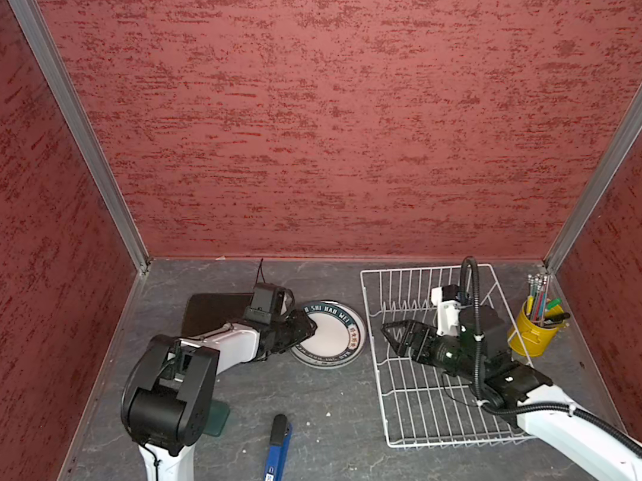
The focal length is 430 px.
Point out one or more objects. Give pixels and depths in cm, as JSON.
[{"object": "yellow pen cup", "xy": [533, 340], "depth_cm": 98.7}, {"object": "pens in cup", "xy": [541, 310], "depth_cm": 99.3}, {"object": "blue black stapler", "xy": [282, 429], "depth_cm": 87.2}]
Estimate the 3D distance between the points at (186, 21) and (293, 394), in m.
0.778
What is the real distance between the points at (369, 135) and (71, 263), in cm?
72.0
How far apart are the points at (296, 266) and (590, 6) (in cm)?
85.4
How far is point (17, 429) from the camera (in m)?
0.776
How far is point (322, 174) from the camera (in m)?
1.053
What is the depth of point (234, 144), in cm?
99.5
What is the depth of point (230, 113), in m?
0.942
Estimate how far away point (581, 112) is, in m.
0.949
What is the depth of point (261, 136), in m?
0.979
